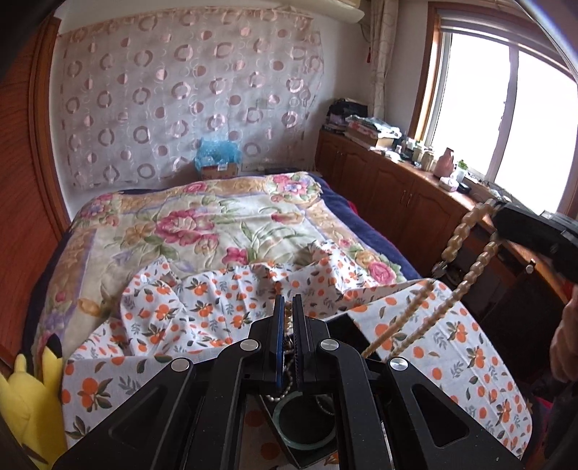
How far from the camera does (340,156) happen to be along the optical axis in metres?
1.807

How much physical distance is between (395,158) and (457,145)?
63.2 cm

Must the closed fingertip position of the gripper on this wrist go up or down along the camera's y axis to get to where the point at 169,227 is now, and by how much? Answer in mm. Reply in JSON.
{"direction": "up", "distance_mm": 112}

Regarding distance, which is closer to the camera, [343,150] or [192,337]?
[192,337]

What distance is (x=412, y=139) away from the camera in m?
1.501

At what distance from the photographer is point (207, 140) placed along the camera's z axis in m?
1.623

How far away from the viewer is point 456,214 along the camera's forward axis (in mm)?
994

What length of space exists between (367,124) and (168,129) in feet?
5.069

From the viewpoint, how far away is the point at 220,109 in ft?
4.910

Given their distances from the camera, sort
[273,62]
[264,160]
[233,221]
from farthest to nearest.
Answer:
[264,160], [273,62], [233,221]

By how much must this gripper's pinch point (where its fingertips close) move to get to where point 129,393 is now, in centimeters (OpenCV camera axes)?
(-18.3, 13.5, 3.2)

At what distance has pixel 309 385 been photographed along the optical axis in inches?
2.53

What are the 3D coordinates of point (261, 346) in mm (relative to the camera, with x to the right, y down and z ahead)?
(-10, 38, 78)

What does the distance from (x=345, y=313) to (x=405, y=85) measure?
6.809 ft

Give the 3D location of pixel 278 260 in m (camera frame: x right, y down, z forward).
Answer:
(-0.036, 0.052, 0.778)

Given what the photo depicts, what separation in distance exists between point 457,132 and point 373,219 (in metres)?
1.081

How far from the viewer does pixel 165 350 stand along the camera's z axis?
1.299ft

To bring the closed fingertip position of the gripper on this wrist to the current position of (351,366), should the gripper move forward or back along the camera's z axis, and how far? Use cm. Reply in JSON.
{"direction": "back", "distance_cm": 6.6}

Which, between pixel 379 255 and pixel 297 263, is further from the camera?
pixel 379 255

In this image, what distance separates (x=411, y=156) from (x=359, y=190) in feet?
1.751

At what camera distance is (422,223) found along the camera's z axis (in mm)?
1230

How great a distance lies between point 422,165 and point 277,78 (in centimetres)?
134.5

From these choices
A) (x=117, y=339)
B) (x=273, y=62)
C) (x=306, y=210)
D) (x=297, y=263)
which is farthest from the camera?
(x=273, y=62)

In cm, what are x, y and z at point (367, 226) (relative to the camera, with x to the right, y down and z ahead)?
(39.2, -9.7, 105.5)

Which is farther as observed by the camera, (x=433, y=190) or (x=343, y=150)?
(x=343, y=150)

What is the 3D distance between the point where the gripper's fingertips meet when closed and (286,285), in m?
0.508

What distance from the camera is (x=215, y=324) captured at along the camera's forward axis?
0.539 metres
